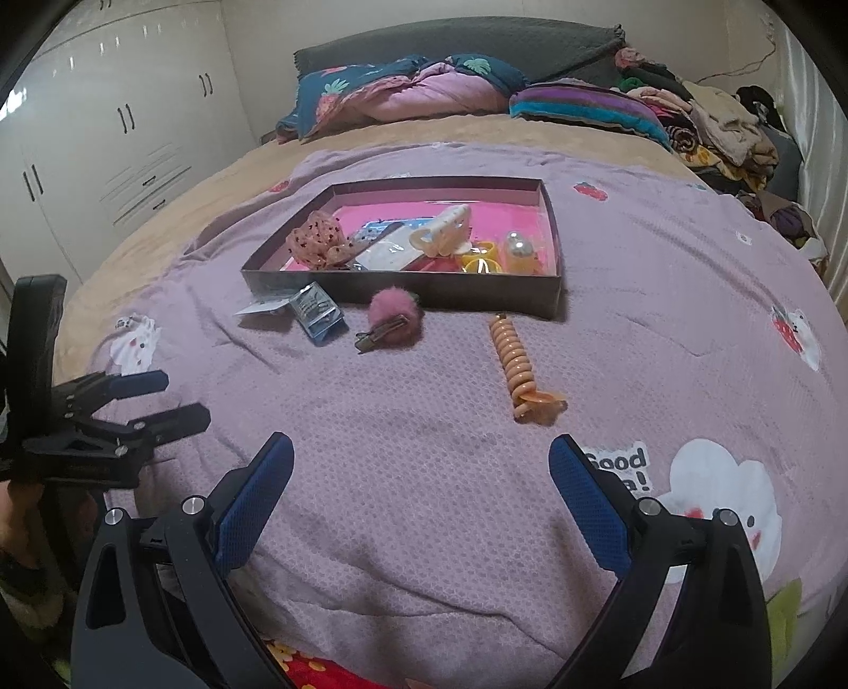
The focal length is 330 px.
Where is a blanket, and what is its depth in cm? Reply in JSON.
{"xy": [422, 546], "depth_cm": 14.5}
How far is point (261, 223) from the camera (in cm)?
43.9
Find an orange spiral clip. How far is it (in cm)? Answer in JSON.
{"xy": [510, 350], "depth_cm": 21.3}
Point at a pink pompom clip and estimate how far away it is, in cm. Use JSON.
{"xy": [392, 312], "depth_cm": 22.6}
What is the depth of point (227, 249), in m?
0.419
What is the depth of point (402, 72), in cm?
98.2
